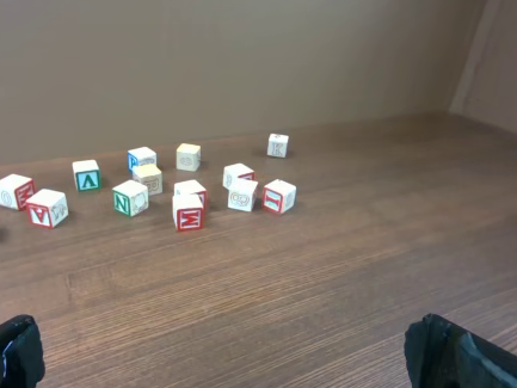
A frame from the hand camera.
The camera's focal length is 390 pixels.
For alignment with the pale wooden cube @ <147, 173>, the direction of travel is left.
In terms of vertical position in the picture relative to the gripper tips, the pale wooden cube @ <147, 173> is further up.
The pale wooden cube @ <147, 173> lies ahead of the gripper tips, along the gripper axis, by 15.1 in.
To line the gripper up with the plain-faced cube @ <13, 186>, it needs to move 9.8 in to the left.
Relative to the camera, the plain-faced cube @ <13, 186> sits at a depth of 17.4 in.
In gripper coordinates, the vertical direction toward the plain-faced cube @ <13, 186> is down.
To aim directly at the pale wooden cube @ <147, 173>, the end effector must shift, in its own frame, down.
